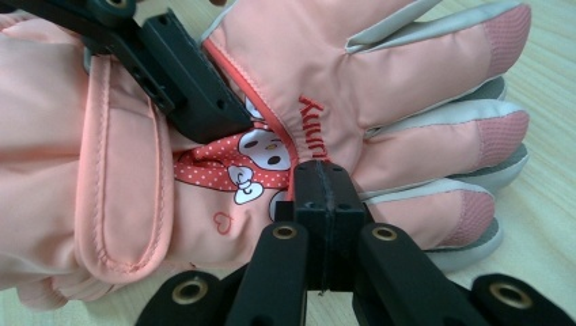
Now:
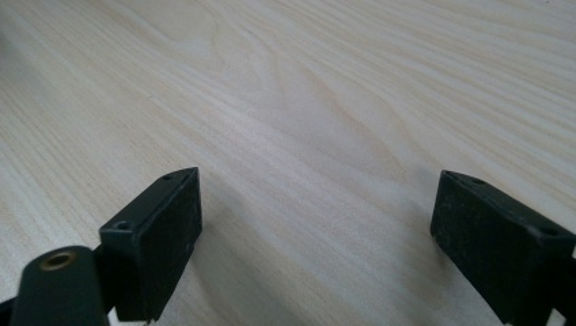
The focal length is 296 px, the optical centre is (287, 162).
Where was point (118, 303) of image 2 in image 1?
on the gripper
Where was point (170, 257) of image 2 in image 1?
on the gripper
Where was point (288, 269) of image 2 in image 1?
out of view
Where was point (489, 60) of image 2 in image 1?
out of view
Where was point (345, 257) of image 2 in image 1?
out of view
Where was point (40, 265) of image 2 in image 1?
on the gripper
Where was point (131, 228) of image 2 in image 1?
on the gripper
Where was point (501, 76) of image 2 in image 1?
out of view
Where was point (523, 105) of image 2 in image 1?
out of view
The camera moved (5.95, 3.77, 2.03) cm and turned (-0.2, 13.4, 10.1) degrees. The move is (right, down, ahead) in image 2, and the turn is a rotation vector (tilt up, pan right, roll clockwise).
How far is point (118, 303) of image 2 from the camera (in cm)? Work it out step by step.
In image 1: it moves with the camera, so can't triangulate
Depth by eye ≈ 5.8 cm
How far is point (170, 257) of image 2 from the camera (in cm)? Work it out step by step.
In image 1: it moves with the camera, so can't triangulate
Depth by eye ≈ 6.8 cm
